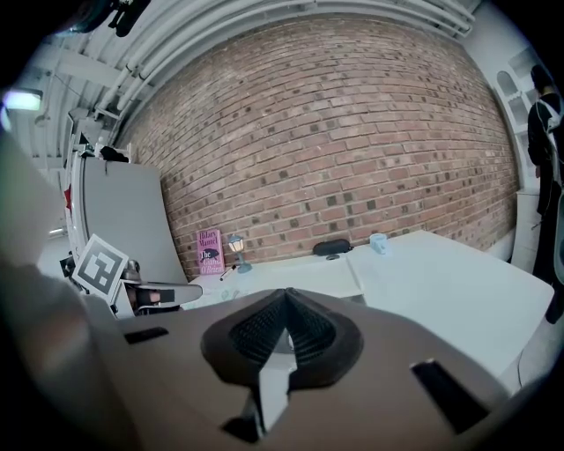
Q1. Looking at this photo, what's the depth of the spot at pixel (388,163)? [inches]
A1. 19.4 in

Q2. is the spot at pixel (403,255) nearer to camera compared to the spot at pixel (183,182)
Write 1 for yes and 0 for no.
A2. 1

Q3. How much distance separates the camera from the spot at pixel (323,276)? [inches]
A3. 11.5 in

Q4. From this vantage point, how far off is the spot at pixel (361,273)? [inches]
A4. 14.4 in

Q5. 20 in — is the spot at pixel (201,232) closer than that to the camera? Write 1 for yes and 0 for no.
A5. 0

Q6. Please estimate how far the spot at pixel (388,163) lies from the spot at pixel (233,317). [inches]
A6. 29.3 in

Q7. What depth does the camera see the spot at pixel (233,317) at? [inches]
A7. 2.4 in

Q8. How much distance lies between the spot at pixel (183,182) and the spot at pixel (201,232), point to point? [inches]
A8. 14.0 in

